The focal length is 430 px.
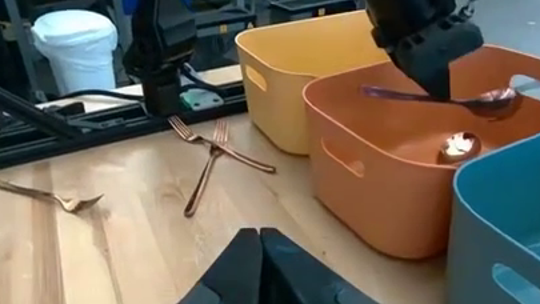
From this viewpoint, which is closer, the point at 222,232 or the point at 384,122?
the point at 222,232

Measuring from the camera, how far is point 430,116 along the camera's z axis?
0.565m

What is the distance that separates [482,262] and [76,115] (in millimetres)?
540

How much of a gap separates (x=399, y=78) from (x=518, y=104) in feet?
0.441

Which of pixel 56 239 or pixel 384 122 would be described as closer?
pixel 56 239

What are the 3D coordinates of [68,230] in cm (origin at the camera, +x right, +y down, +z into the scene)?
(-21.2, 8.2, 42.9)

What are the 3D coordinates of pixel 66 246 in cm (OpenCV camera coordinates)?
(-20.6, 9.5, 41.0)

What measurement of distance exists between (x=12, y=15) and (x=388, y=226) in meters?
2.443

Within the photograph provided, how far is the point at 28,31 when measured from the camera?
7.426ft

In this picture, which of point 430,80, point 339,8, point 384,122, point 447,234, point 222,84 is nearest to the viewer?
point 447,234

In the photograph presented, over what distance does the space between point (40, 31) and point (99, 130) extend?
1703 millimetres

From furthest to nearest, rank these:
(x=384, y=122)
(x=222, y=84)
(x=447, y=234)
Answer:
(x=222, y=84)
(x=384, y=122)
(x=447, y=234)

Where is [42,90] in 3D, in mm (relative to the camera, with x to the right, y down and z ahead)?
(-1291, -353, 2313)

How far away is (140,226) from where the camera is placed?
1.438 feet

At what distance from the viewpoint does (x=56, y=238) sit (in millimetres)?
419

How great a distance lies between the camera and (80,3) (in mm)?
2489

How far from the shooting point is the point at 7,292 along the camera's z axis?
0.358 metres

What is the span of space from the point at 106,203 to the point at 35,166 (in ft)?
0.468

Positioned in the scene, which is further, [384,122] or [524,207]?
[384,122]

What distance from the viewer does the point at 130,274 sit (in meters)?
0.381

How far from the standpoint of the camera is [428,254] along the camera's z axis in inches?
15.49

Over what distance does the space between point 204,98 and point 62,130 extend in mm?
209

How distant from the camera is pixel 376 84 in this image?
19.76 inches
